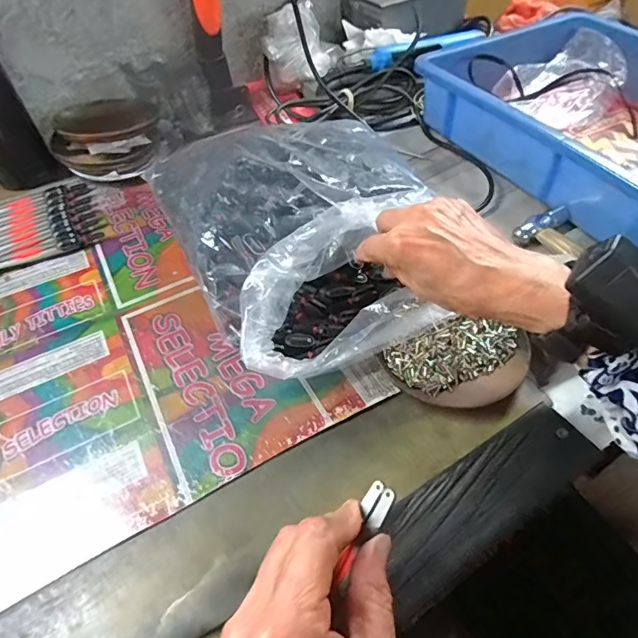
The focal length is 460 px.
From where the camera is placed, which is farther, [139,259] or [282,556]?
[139,259]

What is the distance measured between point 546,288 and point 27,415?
36.9cm

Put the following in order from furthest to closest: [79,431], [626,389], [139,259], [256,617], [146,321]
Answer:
[139,259]
[146,321]
[79,431]
[626,389]
[256,617]

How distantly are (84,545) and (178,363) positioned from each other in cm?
13.6

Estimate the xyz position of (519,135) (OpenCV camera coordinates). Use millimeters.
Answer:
(199, -182, 450)

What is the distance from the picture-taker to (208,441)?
0.326 m

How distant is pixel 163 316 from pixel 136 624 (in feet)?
0.737

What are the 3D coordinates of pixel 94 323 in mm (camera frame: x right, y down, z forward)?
(-193, 4, 401)

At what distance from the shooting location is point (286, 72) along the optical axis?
604 mm

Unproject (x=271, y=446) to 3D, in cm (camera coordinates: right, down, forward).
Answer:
(-3.2, 8.8, 32.1)

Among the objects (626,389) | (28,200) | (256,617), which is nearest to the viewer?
(256,617)

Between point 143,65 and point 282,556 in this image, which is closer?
point 282,556

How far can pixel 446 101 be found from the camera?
516 millimetres

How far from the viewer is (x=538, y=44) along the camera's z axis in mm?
575

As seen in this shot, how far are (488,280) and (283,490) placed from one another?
0.187m

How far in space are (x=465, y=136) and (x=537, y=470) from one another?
0.382 m

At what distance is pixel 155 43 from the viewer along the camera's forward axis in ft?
1.850

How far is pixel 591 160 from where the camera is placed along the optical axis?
1.301 feet

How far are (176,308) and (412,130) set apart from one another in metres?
0.373

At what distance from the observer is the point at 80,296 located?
0.421 meters

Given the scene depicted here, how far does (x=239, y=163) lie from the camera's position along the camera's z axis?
0.416m

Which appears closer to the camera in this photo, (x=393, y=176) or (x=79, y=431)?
(x=79, y=431)

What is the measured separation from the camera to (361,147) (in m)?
0.468
